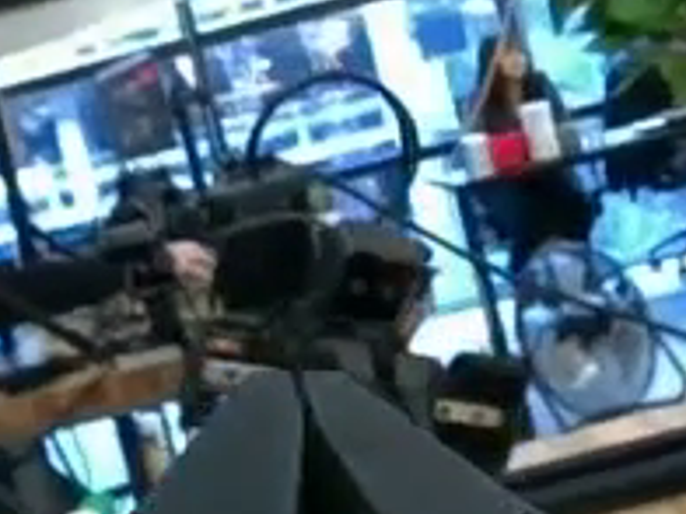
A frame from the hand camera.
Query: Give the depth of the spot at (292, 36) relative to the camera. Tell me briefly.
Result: About 4.54 m.
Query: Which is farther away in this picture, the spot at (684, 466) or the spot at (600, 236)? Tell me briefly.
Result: Probably the spot at (600, 236).
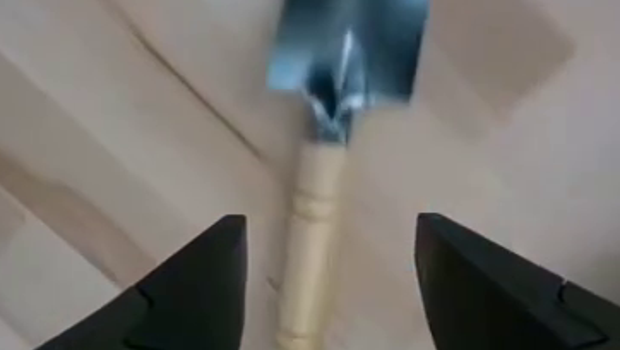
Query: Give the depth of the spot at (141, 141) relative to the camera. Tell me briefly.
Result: About 0.20 m.
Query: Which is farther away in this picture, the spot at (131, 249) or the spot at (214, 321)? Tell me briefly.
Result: Probably the spot at (131, 249).
